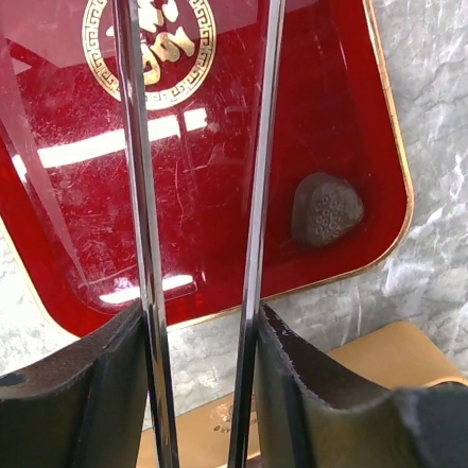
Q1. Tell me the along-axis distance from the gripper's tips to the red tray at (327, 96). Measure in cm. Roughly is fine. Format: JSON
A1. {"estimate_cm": 8}

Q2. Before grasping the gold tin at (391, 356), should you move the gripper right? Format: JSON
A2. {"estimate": true}

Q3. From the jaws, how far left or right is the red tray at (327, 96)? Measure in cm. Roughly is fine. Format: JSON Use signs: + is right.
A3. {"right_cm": 5}

